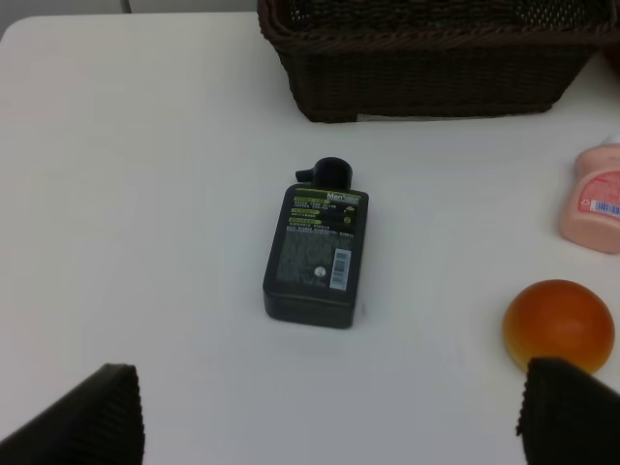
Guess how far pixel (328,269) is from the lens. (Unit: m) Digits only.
0.387

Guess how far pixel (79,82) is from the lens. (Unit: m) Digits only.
0.550

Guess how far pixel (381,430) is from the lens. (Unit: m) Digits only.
0.358

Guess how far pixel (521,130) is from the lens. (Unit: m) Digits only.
0.527

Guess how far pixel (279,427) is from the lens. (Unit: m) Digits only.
0.358

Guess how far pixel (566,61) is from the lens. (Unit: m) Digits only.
0.467

